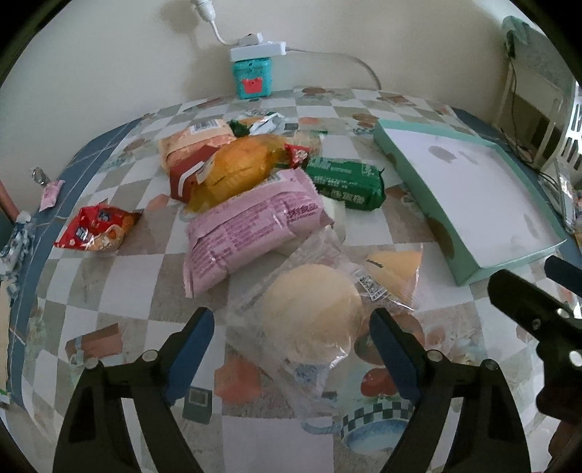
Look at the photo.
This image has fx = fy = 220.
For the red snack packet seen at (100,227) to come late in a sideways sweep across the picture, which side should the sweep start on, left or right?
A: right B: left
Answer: A
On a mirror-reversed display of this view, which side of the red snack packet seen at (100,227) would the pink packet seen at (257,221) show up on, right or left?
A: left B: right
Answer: A
